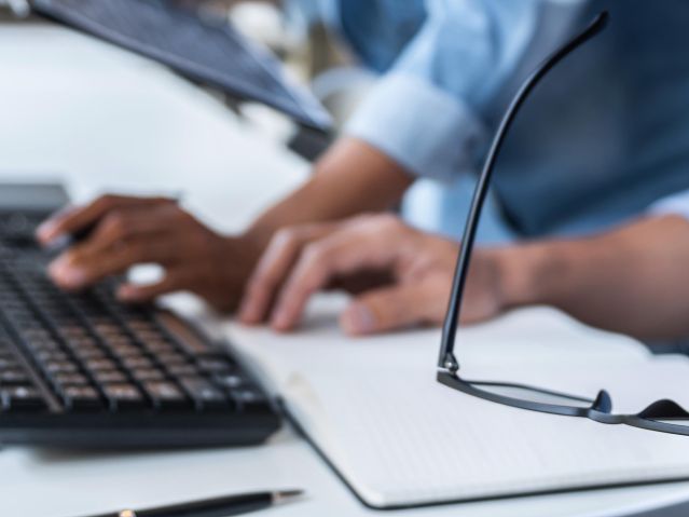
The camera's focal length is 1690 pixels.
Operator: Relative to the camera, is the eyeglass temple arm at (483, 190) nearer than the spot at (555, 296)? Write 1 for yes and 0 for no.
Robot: 1
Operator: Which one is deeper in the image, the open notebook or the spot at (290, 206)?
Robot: The spot at (290, 206).
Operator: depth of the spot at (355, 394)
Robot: 72.3 centimetres.
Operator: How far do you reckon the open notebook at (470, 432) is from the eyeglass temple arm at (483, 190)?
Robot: 13.1 centimetres.
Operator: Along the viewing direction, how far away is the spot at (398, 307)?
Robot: 82.6 centimetres.
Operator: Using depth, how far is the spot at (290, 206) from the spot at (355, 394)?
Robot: 25.3 centimetres.
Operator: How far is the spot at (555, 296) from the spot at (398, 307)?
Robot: 10.8 centimetres.
